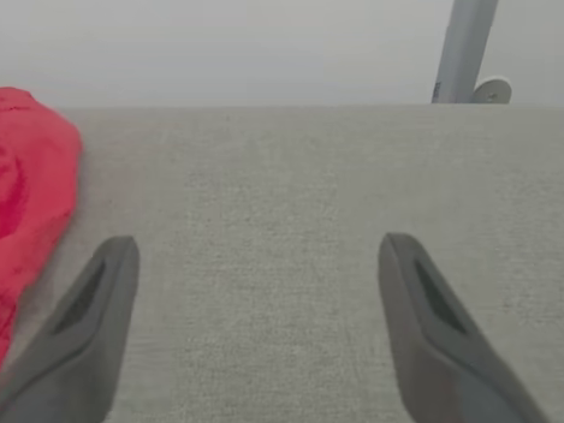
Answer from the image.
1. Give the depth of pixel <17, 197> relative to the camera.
The camera is 311 mm from pixel <17, 197>.
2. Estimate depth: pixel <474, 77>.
Roughly 641 mm from the viewpoint.
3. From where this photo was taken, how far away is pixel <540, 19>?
About 611 mm from the camera.
